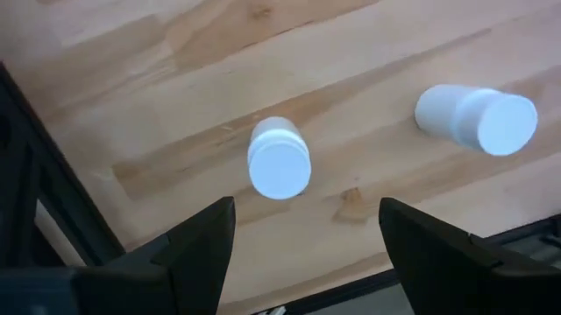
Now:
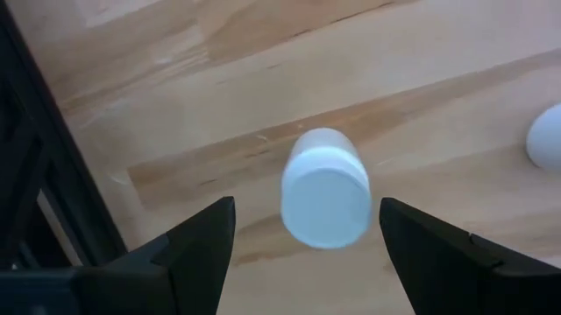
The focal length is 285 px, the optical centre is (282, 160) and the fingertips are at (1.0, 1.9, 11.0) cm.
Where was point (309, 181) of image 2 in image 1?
[268, 153]
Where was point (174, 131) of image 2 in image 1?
[151, 130]
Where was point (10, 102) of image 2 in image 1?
out of view
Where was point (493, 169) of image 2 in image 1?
[395, 137]
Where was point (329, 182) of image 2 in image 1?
[282, 153]
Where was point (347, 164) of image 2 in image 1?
[293, 140]
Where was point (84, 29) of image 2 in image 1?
[60, 49]
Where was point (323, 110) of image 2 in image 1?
[272, 103]
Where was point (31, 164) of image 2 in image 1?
[28, 171]
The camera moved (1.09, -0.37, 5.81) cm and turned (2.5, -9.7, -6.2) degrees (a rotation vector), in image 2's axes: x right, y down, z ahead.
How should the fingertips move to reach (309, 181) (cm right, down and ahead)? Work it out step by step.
In image 1: (268, 153)
Lens distortion: small
Without the rotation = (268, 153) rotated by (-2.5, 9.7, 6.2) degrees = (317, 167)
Parallax in y = 167 - 181 = -14 px
Pixels from centre = 167 - 160 = 7 px
Depth = (focal length × move down - pixels from centre × move ahead) / parallax = (285 × (-0.37) - 7 × 5.81) / (-14) = (-105.45 - 40.67) / (-14) = -146.12 / (-14) = 10.4 cm
Right of the camera = (x - centre x) × depth / focal length = (309 - 282) × 10.4 / 285 = 1.0 cm
Down from the camera = (y - centre y) × depth / focal length = (181 - 160) × 10.4 / 285 = 0.8 cm
Offset = (right, down, depth) - fingertips = (1.0, 0.8, 10.4) - (1.0, 1.9, 11.0) = (0.0, -1.1, -0.6) cm
If I closed now, would that point be between the fingertips? maybe
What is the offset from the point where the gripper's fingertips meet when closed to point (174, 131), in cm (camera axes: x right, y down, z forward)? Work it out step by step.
In image 1: (151, 130)
Lens distortion: small
Without the rotation = (151, 130) rotated by (-2.5, 9.7, 6.2) degrees = (209, 133)
Parallax in x = 209 - 174 = 35 px
Pixels from centre = 209 - 282 = -73 px
Depth = (focal length × move right - pixels from centre × move ahead) / parallax = (285 × 1.09 - (-73) × 5.81) / 35 = (310.65 - (-424.13)) / 35 = 734.78 / 35 = 21.0 cm
Right of the camera = (x - centre x) × depth / focal length = (174 - 282) × 21.0 / 285 = -8.0 cm
Down from the camera = (y - centre y) × depth / focal length = (131 - 160) × 21.0 / 285 = -2.1 cm
Offset = (right, down, depth) - fingertips = (-8.0, -2.1, 21.0) - (1.0, 1.9, 11.0) = (-9.0, -4.0, 10.0) cm
If I closed now, would that point be between the fingertips? no
